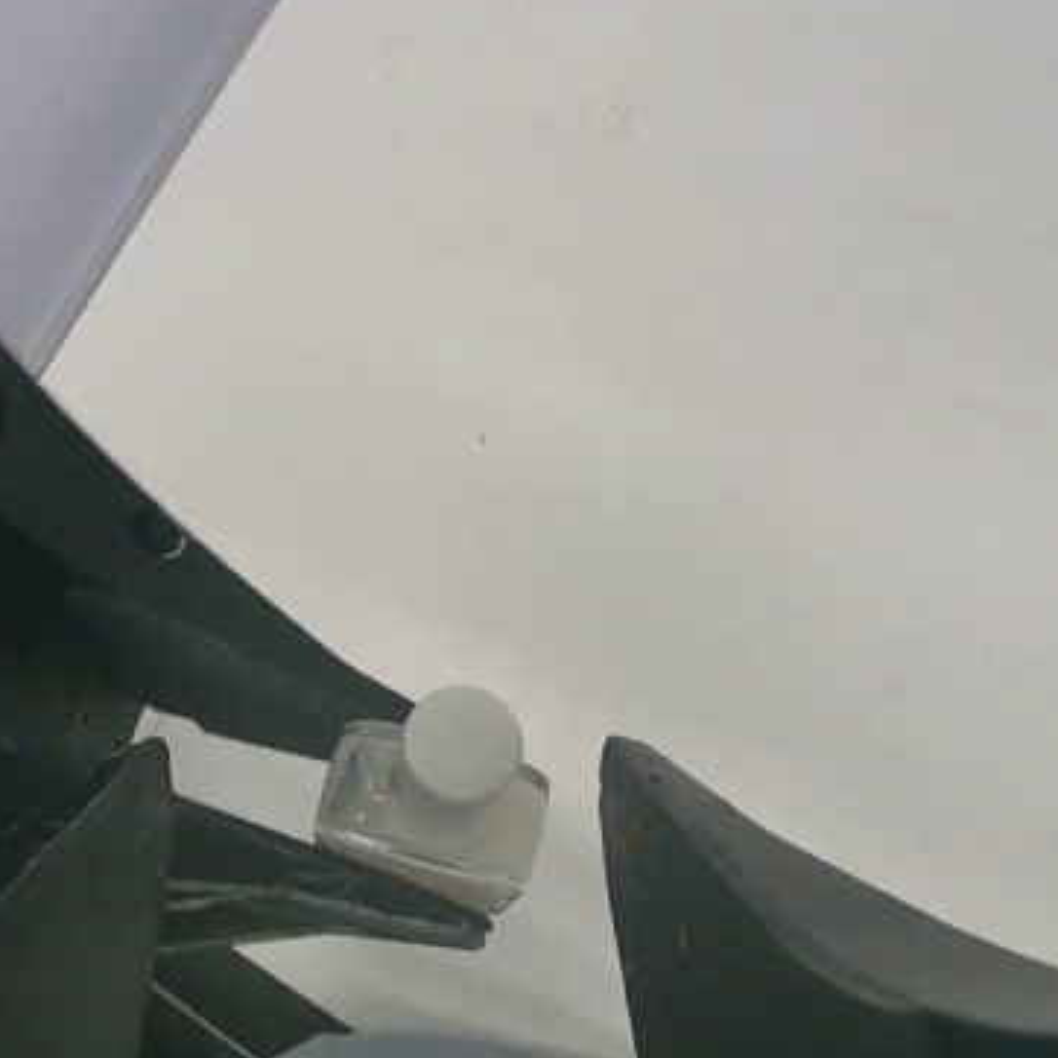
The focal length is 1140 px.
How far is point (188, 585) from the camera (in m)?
0.179
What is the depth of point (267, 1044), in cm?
48.7
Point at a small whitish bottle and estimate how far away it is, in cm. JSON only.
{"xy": [434, 802], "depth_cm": 17.5}
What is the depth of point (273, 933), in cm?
19.5
